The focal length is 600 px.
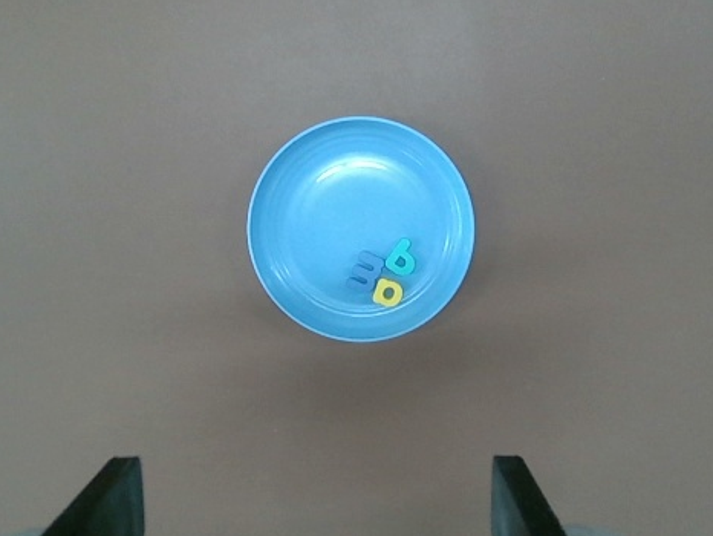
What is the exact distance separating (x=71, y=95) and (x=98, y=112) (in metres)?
0.029

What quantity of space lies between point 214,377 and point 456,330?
0.766 feet

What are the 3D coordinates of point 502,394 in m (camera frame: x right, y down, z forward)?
(0.138, 0.119, 0.564)

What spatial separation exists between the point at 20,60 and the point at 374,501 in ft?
1.728

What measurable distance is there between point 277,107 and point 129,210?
166 mm

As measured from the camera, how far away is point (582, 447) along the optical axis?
1.876 feet

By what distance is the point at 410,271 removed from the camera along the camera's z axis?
53.1cm

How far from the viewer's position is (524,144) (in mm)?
520

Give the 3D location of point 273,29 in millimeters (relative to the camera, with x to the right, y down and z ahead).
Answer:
(-73, -208, 508)

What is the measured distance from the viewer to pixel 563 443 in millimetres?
571

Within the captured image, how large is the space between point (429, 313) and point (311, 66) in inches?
9.44

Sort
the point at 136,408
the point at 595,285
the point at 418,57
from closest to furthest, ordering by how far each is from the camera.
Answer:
the point at 418,57
the point at 595,285
the point at 136,408

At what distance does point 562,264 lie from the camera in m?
0.539

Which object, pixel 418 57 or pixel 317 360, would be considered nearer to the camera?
pixel 418 57

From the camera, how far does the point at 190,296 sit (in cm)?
55.6

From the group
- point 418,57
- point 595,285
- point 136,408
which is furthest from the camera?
point 136,408

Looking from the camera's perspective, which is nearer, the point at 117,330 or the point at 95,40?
the point at 95,40

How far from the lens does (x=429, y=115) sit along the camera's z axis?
518 mm

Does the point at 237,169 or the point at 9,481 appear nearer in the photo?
the point at 237,169

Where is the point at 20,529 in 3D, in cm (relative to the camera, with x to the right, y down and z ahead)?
(-34.1, 26.5, 60.7)

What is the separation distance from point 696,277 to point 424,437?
291 mm

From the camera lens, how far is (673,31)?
1.635 feet

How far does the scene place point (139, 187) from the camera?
0.538 metres
